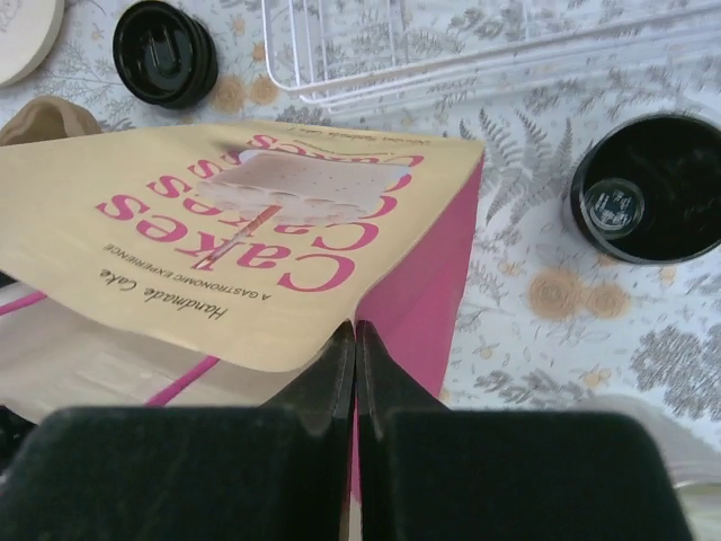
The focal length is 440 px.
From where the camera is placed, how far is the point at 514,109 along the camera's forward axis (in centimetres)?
38.4

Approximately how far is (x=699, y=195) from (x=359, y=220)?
0.701ft

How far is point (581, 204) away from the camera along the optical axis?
0.890 feet

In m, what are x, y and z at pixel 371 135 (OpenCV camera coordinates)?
(0.008, -0.115, 0.366)

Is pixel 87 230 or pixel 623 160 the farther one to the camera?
pixel 623 160

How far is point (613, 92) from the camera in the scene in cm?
36.6

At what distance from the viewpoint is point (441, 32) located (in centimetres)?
39.7

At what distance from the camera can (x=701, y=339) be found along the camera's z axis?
13.95 inches

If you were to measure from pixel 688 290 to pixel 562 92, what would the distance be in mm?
193

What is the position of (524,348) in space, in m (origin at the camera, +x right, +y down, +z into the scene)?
(0.143, 0.064, 0.386)

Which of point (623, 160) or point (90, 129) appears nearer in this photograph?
point (623, 160)

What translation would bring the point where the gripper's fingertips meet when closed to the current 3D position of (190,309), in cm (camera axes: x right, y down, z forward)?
(-6.2, -0.6, 1.6)

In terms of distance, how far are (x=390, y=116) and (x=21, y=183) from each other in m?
0.294

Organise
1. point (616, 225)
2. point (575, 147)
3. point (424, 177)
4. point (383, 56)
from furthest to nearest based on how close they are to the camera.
point (383, 56), point (575, 147), point (616, 225), point (424, 177)

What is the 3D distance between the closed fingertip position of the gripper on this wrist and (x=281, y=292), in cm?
4.2

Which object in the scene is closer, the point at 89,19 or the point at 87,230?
the point at 87,230

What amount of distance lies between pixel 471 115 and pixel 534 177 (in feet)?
0.257

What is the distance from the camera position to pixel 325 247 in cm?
20.6

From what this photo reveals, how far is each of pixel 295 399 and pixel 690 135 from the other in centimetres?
29.0

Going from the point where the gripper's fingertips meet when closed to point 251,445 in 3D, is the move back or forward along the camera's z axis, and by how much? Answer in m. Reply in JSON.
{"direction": "back", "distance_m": 0.117}

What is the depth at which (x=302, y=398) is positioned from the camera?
8.4 cm

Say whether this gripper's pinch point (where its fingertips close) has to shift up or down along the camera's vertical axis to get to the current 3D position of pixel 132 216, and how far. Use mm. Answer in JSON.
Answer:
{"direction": "up", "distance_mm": 48}

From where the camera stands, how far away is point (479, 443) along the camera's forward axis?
3.2cm

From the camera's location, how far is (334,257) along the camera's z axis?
196 mm

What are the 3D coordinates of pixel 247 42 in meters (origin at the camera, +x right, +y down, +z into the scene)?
(-0.114, -0.234, 0.440)

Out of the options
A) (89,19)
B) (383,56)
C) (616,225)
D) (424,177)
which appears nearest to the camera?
(424,177)

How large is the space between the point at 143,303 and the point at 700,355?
1.337ft
